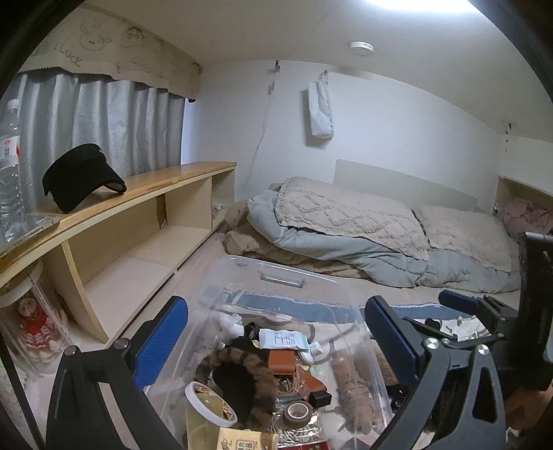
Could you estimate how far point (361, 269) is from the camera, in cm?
It's 77.9 centimeters away.
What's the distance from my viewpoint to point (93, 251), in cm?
The depth is 51.3 centimeters.
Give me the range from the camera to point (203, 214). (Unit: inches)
The depth is 36.3 inches.
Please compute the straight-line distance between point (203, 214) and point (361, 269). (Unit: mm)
716 millimeters
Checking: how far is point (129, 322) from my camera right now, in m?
Maybe 0.413 meters.
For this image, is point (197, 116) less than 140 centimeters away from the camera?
Yes.
